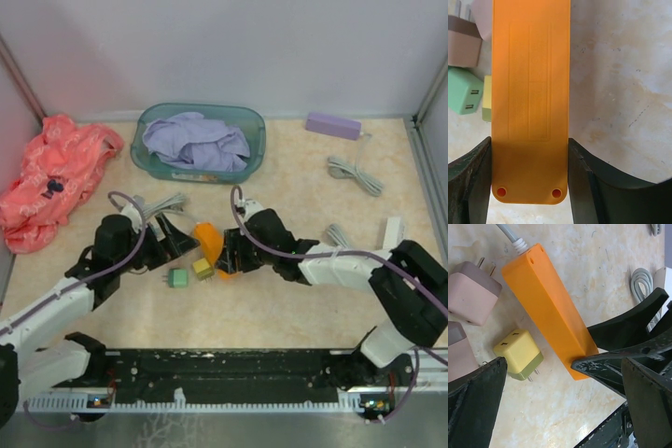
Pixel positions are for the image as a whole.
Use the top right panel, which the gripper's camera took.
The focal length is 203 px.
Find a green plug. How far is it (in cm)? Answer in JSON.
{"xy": [457, 90], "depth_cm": 20.7}
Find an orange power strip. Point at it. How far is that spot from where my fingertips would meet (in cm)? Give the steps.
Where the fingertips would meet: at (532, 141), depth ≈ 14.9 cm
Orange power strip: at (531, 89), depth ≈ 12.6 cm
Forward = object depth − fingertip depth = 12.6 − 14.9 = -2.3 cm
Right of the fingertips ≈ 0.0 cm
Down from the fingertips ≈ -3.5 cm
Total distance = √(forward² + right² + down²) = √((-2.3)² + 0.0² + (-3.5)²) = 4.2 cm
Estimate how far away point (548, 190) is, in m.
0.13
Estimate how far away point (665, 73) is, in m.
0.14
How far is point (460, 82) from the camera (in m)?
0.20
